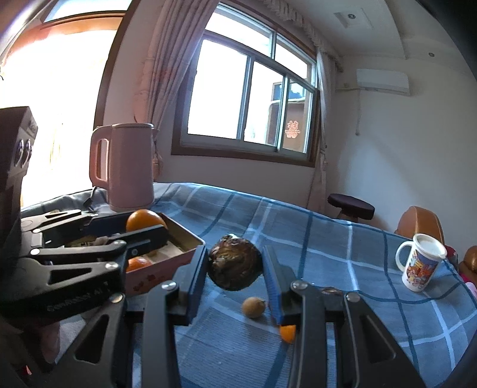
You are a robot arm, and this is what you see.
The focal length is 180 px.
Edge to edge, the dark brown wrinkled fruit near (235, 266) spans 36 mm.
For the dark brown wrinkled fruit near (235, 266) versus the cloth near (227, 349), the deeper object is the cloth.
